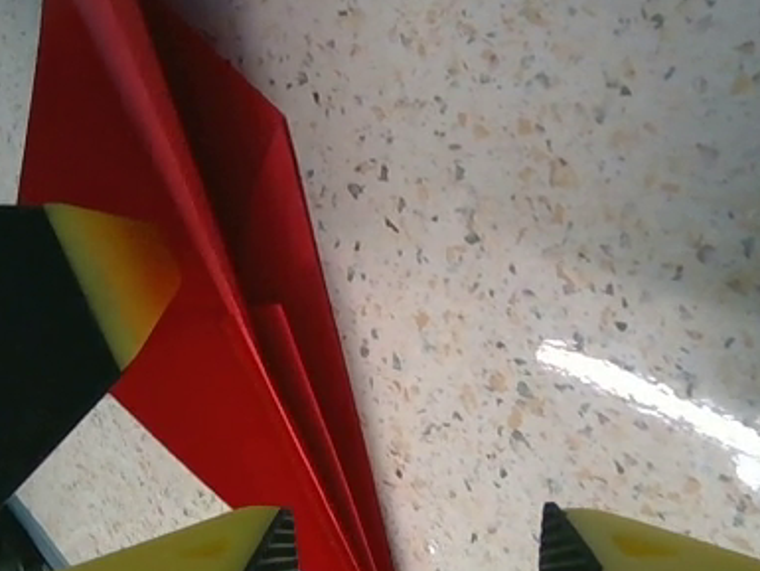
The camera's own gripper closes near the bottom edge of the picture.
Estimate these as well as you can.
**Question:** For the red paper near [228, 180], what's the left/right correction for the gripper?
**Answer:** 0.04 metres to the left

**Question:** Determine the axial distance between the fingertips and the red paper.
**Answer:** 0.11 metres

